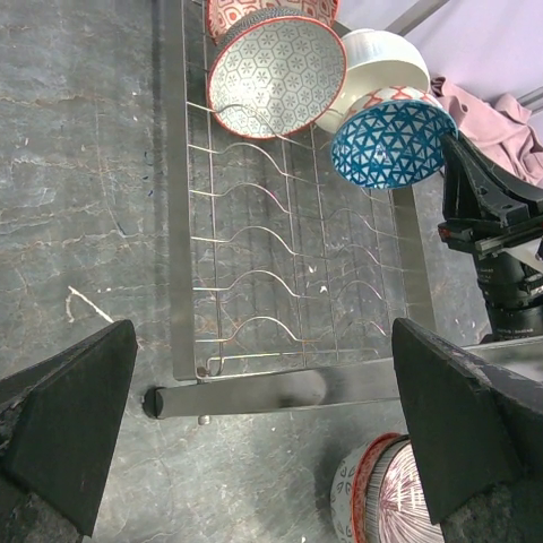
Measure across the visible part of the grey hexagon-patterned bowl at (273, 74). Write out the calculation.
Real size ≈ 11.4 cm
Edges: (225, 128), (324, 25)
Size in pixels = √((324 − 225)² + (128 − 25)²) = 143 px
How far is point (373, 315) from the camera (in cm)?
51.0
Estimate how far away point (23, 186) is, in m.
0.302
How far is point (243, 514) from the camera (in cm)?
34.6
